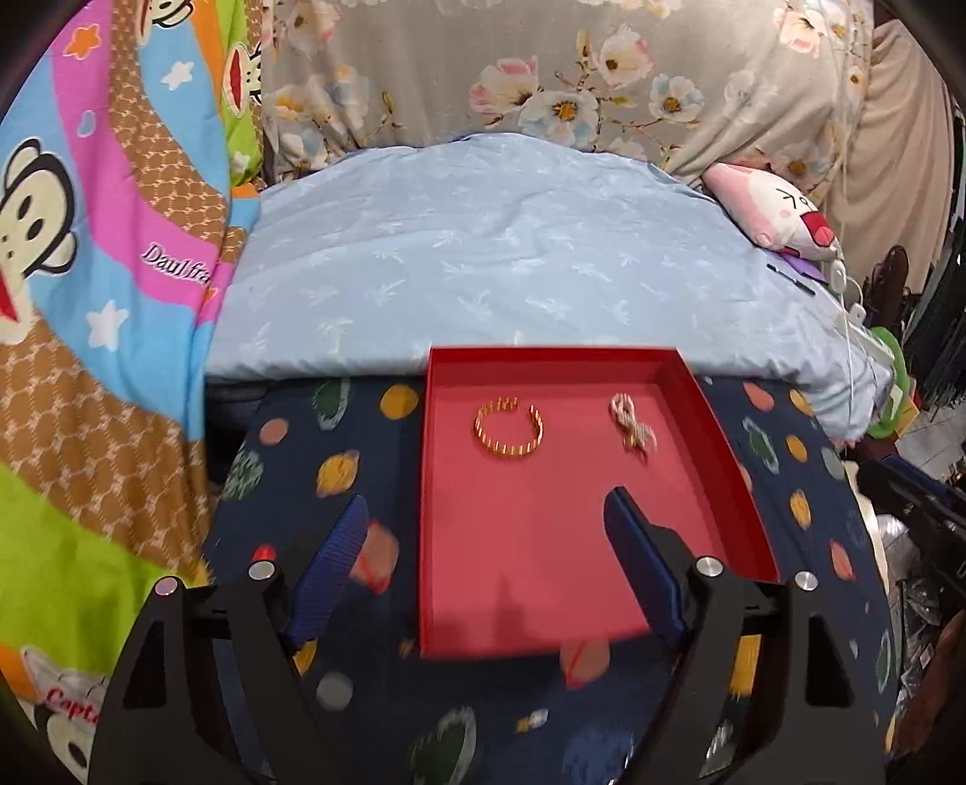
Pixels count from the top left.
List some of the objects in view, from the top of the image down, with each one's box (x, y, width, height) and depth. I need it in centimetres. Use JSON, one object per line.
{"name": "light blue blanket", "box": [206, 133, 686, 305], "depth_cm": 43.4}
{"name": "red tray", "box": [419, 348, 359, 310], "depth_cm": 24.2}
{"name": "gold brooch", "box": [609, 394, 48, 61], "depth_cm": 30.5}
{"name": "gold bracelet", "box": [474, 397, 69, 60], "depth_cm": 30.1}

